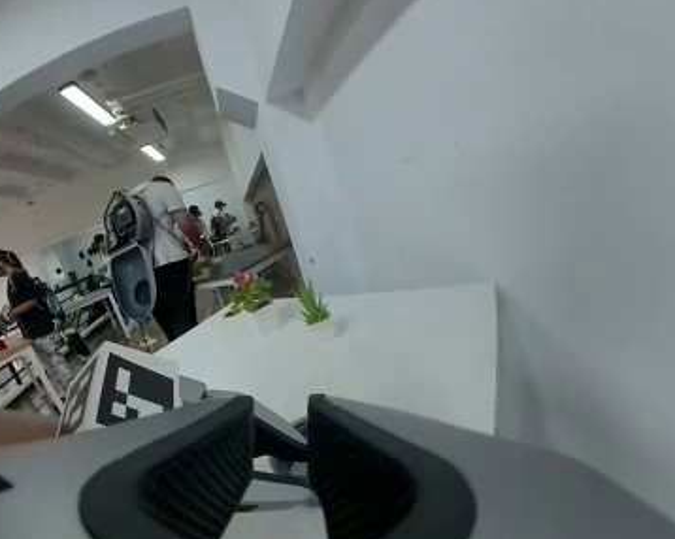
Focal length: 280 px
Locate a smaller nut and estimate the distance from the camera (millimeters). I don't see the smaller nut anywhere in the frame.
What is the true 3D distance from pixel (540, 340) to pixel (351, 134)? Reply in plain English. From pixel (540, 340) to pixel (351, 134) it is 771 mm.
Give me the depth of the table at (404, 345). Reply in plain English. The table at (404, 345) sits 477 mm from the camera.
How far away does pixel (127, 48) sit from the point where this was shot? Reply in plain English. Pixel (127, 48) sits 1012 mm from the camera.
